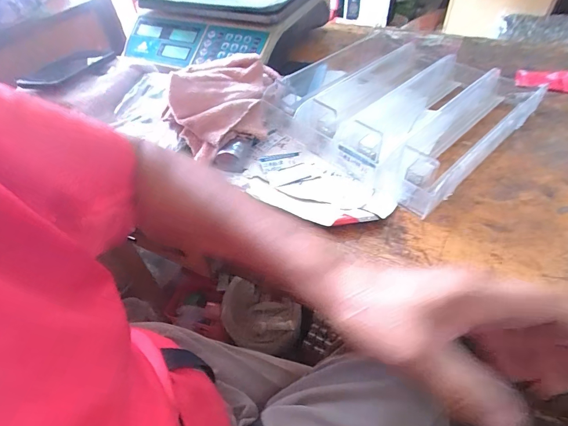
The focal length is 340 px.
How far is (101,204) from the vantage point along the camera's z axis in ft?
0.783

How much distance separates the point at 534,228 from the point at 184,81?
44.1 centimetres

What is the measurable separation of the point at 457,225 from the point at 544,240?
3.11 inches

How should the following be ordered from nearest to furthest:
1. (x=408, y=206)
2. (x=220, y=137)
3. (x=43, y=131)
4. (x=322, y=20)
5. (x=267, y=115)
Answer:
(x=43, y=131) < (x=408, y=206) < (x=220, y=137) < (x=267, y=115) < (x=322, y=20)

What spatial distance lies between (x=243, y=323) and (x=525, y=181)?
0.697 m

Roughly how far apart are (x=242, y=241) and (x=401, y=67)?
493 mm

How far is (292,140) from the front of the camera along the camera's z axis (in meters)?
0.472

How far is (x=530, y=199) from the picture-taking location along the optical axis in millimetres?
397

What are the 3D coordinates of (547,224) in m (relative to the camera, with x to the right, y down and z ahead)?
(0.276, 0.012, 0.373)

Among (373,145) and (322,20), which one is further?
(322,20)

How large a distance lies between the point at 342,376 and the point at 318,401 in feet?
0.140

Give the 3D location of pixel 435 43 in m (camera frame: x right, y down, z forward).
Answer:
(0.301, -0.339, 0.701)

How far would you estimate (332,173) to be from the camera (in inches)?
16.95

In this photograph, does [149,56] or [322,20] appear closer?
[149,56]

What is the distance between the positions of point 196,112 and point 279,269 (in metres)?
0.287

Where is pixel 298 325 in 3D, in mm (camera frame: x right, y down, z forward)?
(37, 309, 931)

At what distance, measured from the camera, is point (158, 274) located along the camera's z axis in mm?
1050

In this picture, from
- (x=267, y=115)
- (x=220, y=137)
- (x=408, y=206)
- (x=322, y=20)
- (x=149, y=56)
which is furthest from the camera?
(x=322, y=20)

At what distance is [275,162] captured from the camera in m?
0.444

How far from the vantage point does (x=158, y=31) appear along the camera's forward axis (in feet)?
2.018

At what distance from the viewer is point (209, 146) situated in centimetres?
43.7

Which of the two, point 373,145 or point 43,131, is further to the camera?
point 373,145

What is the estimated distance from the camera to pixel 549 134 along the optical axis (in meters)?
0.481
